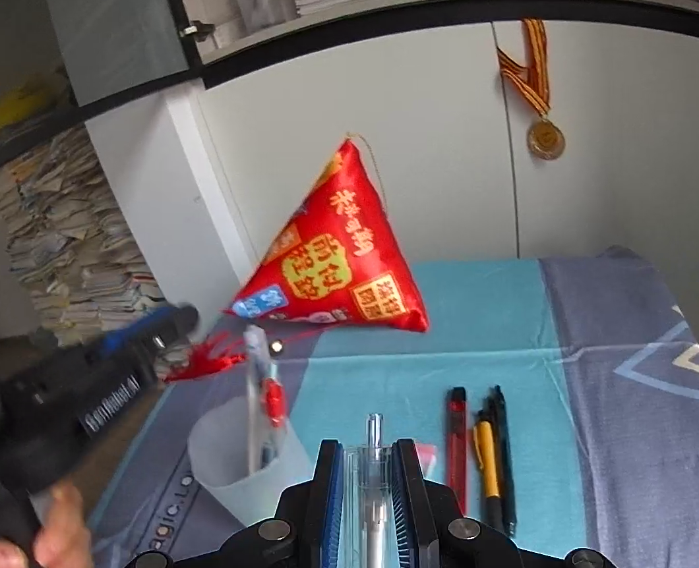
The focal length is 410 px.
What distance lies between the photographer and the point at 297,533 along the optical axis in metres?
0.071

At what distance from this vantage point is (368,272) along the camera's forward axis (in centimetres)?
39.4

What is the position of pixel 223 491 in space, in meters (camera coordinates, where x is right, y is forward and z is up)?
(-0.074, 0.203, -0.117)

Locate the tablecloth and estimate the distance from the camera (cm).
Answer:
(151, 512), 29.0 cm

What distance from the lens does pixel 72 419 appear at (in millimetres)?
116

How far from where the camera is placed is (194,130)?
2.245 ft

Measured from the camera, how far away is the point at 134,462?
0.346 m

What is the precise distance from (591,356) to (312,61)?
0.581m

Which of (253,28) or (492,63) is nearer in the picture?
(492,63)

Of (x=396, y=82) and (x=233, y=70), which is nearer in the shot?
(x=396, y=82)

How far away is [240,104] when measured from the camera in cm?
66.2

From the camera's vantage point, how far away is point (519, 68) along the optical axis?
0.507 metres

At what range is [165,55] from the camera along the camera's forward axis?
58.6 cm

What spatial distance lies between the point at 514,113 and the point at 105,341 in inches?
24.08

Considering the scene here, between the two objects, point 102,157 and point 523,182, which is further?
point 102,157

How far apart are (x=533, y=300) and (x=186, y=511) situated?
40.4cm

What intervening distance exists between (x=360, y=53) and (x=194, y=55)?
1.002 feet

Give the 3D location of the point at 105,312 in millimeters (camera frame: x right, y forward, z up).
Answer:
(-797, 1155, -63)
